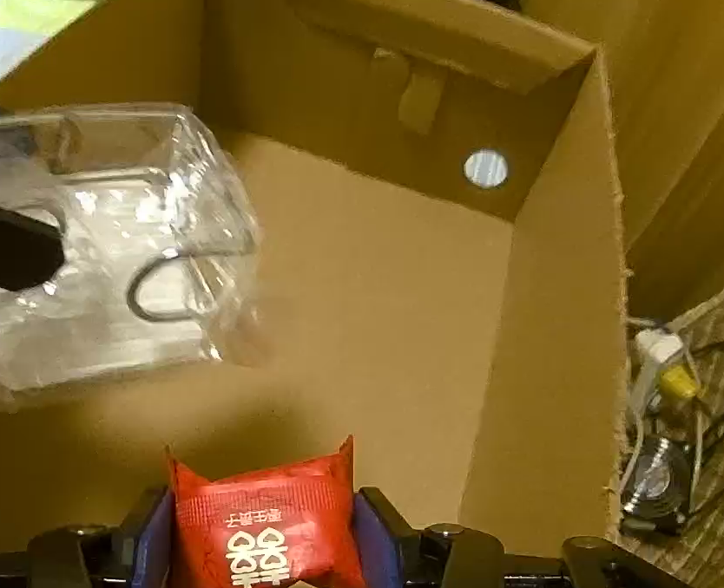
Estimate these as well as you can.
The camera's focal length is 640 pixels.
### From the camera's viewpoint, is the point at <115, 173> closer in than the point at <82, 429>? (Y/N)
Y

### How far away does the point at <278, 27> sit from the point where this was shot, in centimeters? Tell me briefly.
33.3 centimetres.

### Straight-line distance, the point at <115, 173> to the point at <387, 52>, in centimeters? Tell me briefly.
~21.4 centimetres

### depth of the point at <236, 555>
I need it in centimeters. Answer in a sentence.
It's about 12.4 centimetres away.

### Looking at this photo, what's the depth of the point at <683, 342>, in centimeters? Tell me briefly.
About 78.7 centimetres from the camera.

### For this image, determine the depth of the point at <387, 52>. I need it in centimeters. Answer in a sentence.
I'd estimate 32.8 centimetres.

### If I'm looking through this camera, how far away is the point at <358, 401>, in centimeters? Answer in a sentence.
The depth is 29.8 centimetres.

